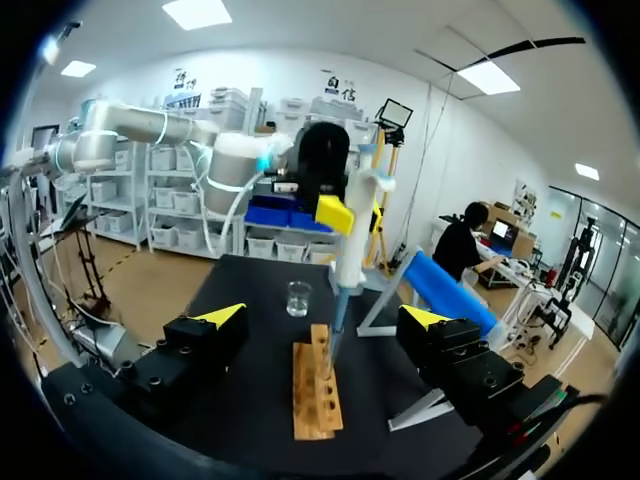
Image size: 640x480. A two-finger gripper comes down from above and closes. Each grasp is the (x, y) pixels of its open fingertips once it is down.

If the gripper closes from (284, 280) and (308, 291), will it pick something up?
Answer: No

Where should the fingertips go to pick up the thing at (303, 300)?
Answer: [[283, 295], [313, 299]]

